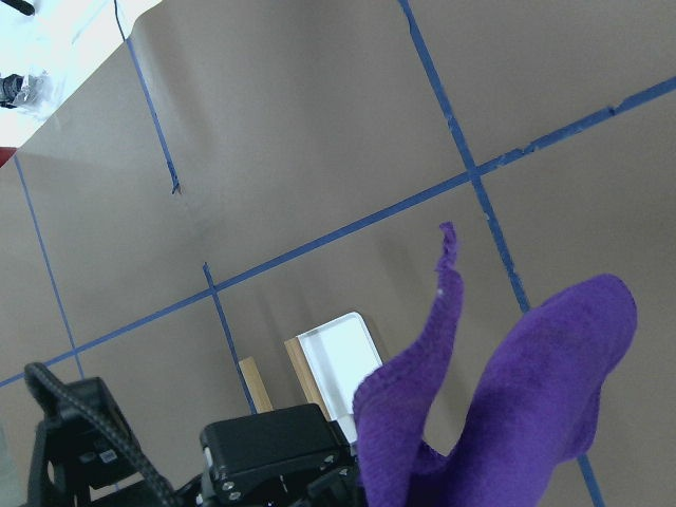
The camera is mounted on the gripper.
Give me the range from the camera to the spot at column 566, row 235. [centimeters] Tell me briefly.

44.4 centimetres, roughly.

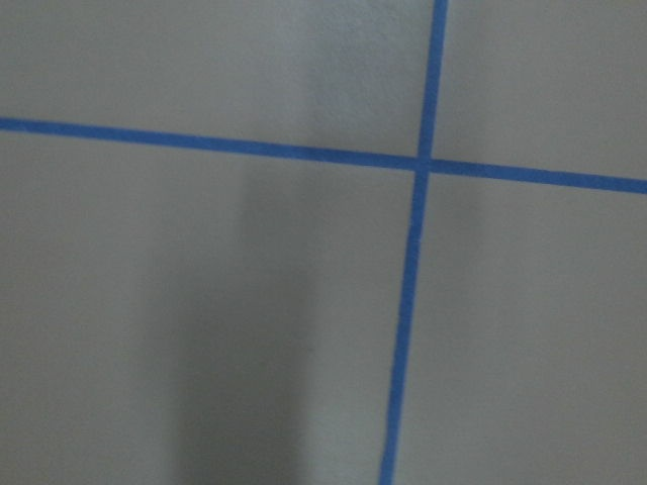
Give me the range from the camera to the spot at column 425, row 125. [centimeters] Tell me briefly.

33.0 centimetres, roughly.

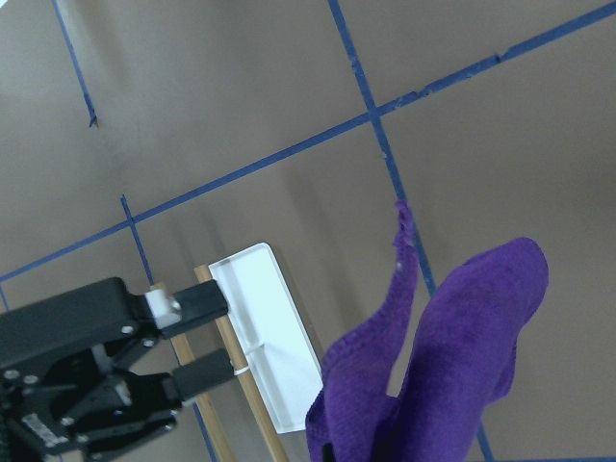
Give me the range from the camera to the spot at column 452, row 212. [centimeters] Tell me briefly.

45.4 centimetres, roughly.

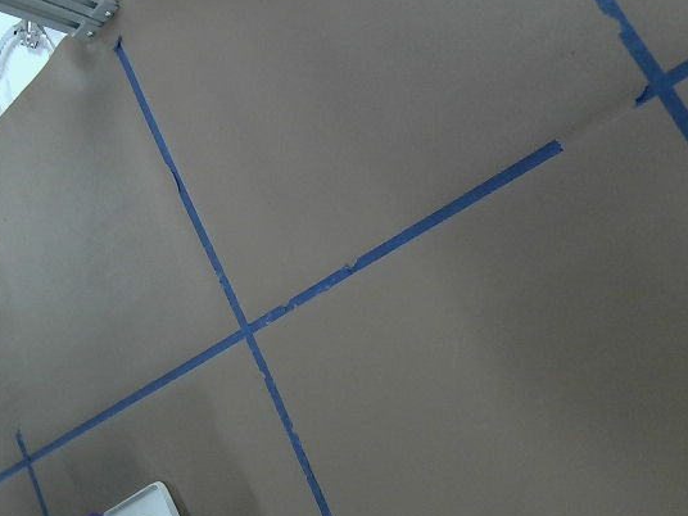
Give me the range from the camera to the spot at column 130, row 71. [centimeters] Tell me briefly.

62.7 centimetres, roughly.

